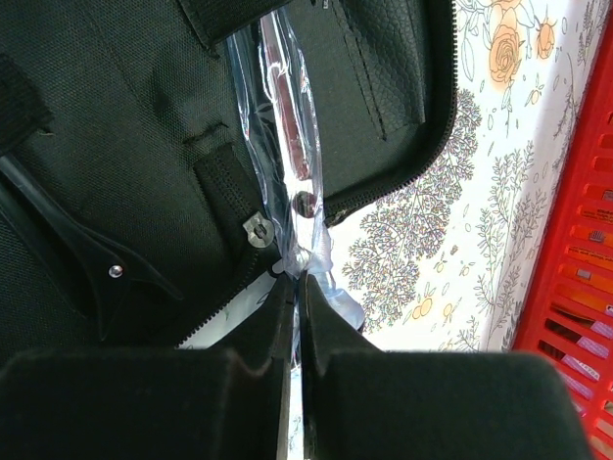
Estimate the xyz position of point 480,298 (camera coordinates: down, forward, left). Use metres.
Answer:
(0.046, 0.258, -0.117)

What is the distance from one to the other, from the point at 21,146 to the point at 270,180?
71mm

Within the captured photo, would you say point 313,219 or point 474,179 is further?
point 474,179

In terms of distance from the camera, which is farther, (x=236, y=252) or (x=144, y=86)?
(x=236, y=252)

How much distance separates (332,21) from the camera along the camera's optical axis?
130mm

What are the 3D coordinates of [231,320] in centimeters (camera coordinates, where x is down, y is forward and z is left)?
(3.6, 15.0, 2.9)

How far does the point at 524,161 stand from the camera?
9.44 inches

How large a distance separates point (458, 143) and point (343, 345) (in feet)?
0.502

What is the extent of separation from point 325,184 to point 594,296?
221mm

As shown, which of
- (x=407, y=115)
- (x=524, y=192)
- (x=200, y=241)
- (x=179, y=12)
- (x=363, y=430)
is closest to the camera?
(x=363, y=430)

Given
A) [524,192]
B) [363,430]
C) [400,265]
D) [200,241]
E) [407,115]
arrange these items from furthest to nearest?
[524,192], [400,265], [407,115], [200,241], [363,430]

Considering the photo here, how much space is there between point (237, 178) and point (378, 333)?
0.123 meters

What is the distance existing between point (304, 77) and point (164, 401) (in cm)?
11.9

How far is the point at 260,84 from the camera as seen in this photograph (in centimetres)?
12.3

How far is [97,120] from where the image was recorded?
103mm

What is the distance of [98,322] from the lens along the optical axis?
11.1 cm

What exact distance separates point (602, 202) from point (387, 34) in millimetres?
207

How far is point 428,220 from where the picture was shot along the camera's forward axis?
0.202 m

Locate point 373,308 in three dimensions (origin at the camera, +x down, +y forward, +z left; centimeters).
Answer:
(4.0, 19.7, -3.4)

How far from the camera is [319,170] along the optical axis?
13.8cm

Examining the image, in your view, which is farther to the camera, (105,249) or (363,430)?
(105,249)

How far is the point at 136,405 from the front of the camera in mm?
31

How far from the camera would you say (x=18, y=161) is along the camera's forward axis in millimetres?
92
